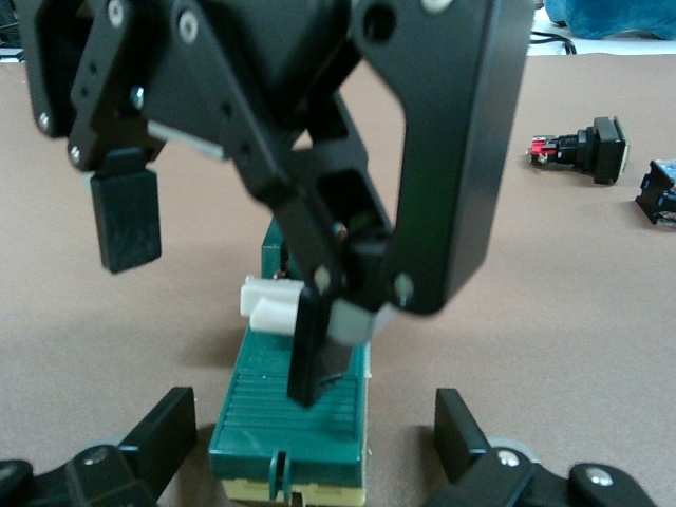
**Question:** The surface at [310, 389] — depth? No need to be exact. Say it as you would aloud.
**Answer:** eleven centimetres

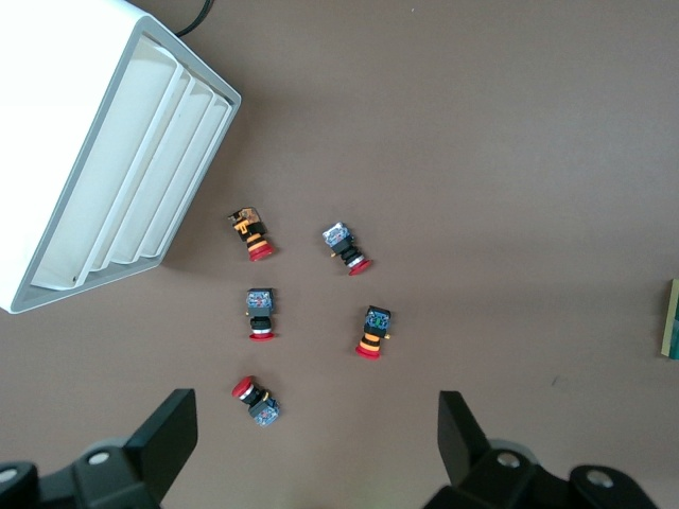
**Question:** The surface at [126, 336] — depth? No need to be exact. Say it as you would aloud.
**Answer:** sixty-six centimetres

